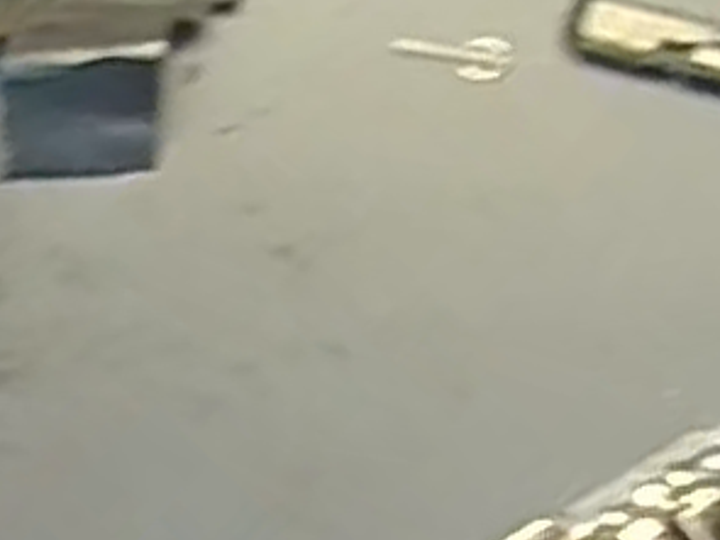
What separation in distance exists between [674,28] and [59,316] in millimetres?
142

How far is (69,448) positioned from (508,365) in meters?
0.079

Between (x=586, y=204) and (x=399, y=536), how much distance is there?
3.23 inches

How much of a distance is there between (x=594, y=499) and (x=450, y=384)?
0.111 ft

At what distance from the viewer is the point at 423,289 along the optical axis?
0.947ft

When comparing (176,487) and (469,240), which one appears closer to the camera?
(176,487)

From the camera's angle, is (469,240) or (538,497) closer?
(538,497)

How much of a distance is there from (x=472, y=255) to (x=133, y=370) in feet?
0.223

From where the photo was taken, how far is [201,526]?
0.258m

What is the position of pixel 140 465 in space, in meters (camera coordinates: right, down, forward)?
(-0.038, 0.033, 0.263)

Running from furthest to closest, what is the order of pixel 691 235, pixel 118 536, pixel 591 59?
pixel 591 59 > pixel 691 235 > pixel 118 536

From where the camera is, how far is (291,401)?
27.3 centimetres

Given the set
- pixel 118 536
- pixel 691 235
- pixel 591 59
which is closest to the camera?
pixel 118 536

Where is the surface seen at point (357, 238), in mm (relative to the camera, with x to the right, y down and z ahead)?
(-1, -6, 296)

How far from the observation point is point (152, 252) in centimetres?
29.1

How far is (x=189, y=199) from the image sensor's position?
29.9 centimetres

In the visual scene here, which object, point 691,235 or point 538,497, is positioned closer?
point 538,497

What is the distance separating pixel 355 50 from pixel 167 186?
0.053m

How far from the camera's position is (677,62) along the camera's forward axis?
1.056 feet

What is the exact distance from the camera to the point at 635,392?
0.271 metres

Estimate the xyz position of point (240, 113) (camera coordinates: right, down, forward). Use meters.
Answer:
(-0.024, -0.032, 0.314)

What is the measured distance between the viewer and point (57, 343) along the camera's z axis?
278mm

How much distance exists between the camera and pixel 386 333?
0.928 feet
